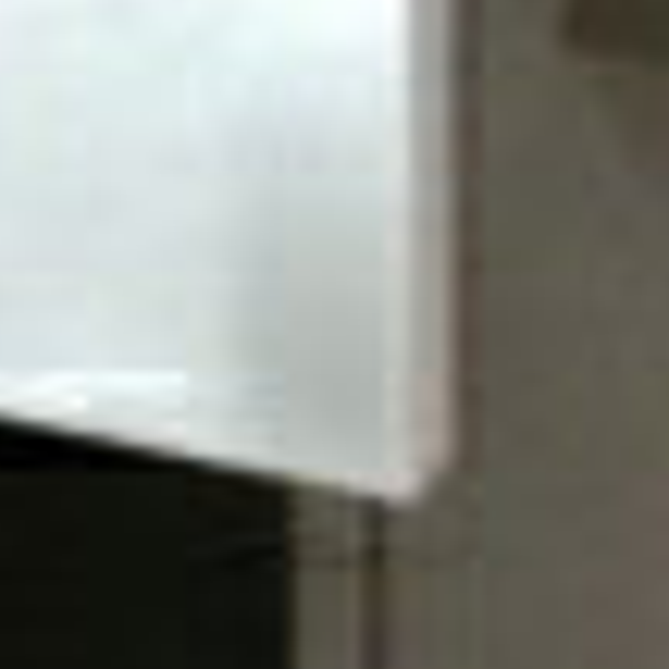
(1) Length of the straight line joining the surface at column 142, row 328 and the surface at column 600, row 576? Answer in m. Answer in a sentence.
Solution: The estimated distance from the surface at column 600, row 576 to the surface at column 142, row 328 is 0.107 m.
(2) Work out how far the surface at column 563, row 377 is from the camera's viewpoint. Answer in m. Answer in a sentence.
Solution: The surface at column 563, row 377 lies at roughly 0.175 m from the camera.
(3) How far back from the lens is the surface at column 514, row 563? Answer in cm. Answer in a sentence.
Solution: The surface at column 514, row 563 lies at roughly 17.8 cm from the camera.
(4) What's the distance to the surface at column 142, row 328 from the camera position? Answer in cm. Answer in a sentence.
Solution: The surface at column 142, row 328 lies at roughly 9.5 cm from the camera.
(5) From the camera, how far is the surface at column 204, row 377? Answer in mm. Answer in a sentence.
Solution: The surface at column 204, row 377 appears at a camera distance of 94 mm.
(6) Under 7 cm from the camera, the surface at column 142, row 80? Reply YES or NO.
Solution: NO
